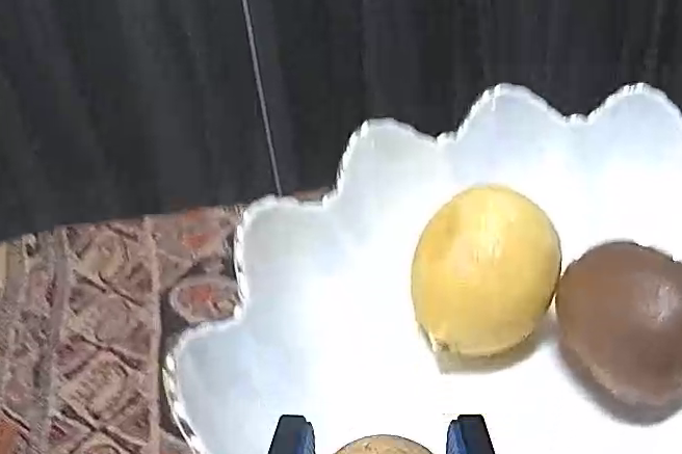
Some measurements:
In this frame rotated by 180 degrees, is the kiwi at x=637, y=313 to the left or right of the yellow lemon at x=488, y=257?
Left
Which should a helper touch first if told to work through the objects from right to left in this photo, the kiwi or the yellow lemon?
The kiwi
